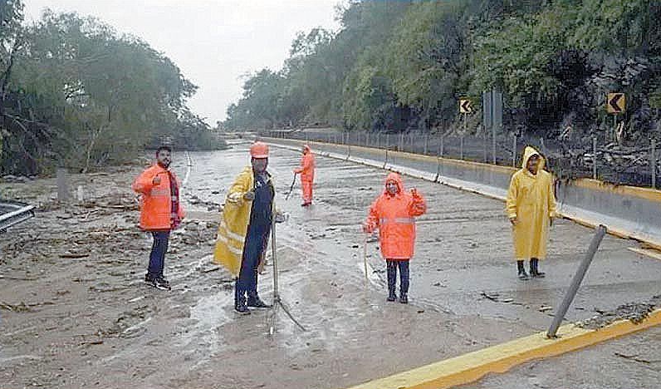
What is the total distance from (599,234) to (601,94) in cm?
1354

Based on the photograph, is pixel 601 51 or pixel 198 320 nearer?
pixel 198 320

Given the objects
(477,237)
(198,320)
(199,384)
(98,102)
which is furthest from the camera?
(98,102)

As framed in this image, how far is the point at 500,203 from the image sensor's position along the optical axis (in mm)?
18172

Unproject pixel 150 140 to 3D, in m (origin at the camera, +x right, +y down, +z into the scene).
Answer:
(-7.20, -2.15, 32.09)

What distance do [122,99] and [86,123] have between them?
403cm

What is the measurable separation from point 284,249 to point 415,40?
8.58 metres

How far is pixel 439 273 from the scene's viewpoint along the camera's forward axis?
33.8 ft

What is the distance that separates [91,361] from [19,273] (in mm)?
5690

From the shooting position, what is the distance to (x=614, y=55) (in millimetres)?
15728

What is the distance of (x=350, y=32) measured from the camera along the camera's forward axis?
13.6ft

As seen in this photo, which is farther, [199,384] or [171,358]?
[171,358]

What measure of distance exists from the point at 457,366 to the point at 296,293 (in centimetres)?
331

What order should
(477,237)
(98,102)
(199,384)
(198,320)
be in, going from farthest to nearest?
(98,102) → (477,237) → (198,320) → (199,384)

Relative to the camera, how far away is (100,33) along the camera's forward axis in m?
24.0

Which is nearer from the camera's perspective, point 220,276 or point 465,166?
point 220,276

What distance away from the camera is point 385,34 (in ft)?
13.0

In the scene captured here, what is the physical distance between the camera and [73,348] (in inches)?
280

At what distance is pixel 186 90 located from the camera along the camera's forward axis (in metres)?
11.7

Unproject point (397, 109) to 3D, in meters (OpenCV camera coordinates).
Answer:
(0.80, -1.02, 9.61)

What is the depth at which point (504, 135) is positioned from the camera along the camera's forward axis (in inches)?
724

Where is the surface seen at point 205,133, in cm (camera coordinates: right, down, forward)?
(-715, -349, 4585)

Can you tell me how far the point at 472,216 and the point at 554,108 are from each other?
3547 millimetres
